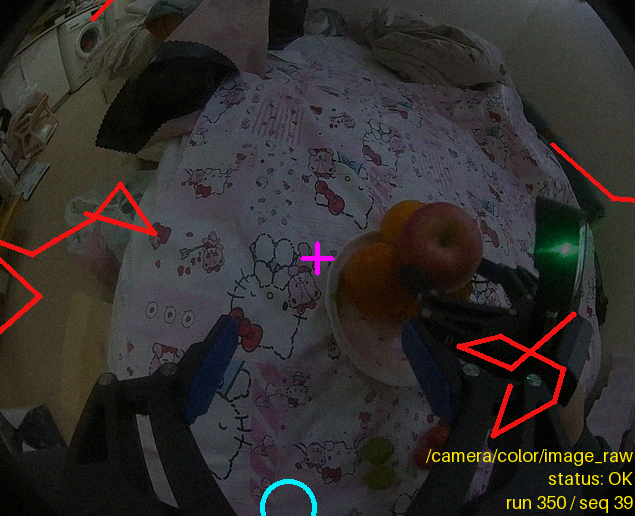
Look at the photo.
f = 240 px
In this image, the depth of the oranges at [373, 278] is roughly 0.238 meters.
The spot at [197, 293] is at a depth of 0.232 meters.
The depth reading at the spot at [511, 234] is 0.421 meters.
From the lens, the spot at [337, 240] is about 0.312 meters away.
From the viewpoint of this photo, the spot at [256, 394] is 0.201 meters away.
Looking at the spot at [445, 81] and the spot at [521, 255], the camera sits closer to the spot at [521, 255].
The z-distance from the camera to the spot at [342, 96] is 0.469 meters.
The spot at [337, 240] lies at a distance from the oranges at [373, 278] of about 0.090 meters.
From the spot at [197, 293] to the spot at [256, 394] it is 0.119 meters.
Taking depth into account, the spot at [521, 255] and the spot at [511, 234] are 0.051 meters apart.
